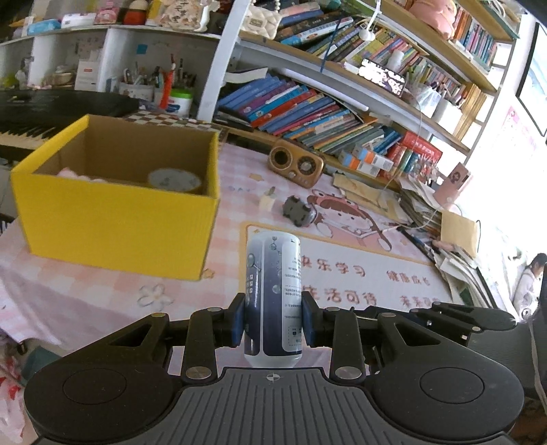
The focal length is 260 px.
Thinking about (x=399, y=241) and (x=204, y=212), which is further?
(x=399, y=241)

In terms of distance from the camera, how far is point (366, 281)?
0.42m

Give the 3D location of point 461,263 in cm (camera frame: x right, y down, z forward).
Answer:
(49.4, 6.9, 54.0)

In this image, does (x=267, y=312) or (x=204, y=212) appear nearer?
(x=267, y=312)

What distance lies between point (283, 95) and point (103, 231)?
2.232ft

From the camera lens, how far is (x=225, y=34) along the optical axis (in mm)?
508

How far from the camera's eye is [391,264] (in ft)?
1.61

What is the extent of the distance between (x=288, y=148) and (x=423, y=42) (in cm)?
67.4

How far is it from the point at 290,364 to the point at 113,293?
0.22 meters

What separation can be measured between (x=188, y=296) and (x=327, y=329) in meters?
0.22

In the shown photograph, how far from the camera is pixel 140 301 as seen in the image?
24.5 cm

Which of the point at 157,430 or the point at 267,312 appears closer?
the point at 157,430

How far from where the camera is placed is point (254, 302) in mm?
120

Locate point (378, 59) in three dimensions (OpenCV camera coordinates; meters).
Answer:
(0.335, -0.568, 0.623)

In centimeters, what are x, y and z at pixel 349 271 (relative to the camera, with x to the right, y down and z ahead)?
(12.8, 5.9, 42.0)

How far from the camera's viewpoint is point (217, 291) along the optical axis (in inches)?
11.72

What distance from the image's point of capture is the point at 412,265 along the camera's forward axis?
0.52 m

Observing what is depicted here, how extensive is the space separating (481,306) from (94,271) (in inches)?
27.87

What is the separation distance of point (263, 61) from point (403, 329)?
0.95 metres

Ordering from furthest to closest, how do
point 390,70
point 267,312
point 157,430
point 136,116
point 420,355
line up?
point 390,70
point 136,116
point 267,312
point 420,355
point 157,430

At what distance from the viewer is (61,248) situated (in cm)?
22.0

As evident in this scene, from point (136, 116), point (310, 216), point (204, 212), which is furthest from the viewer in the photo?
point (136, 116)

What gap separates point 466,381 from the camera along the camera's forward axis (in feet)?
0.15
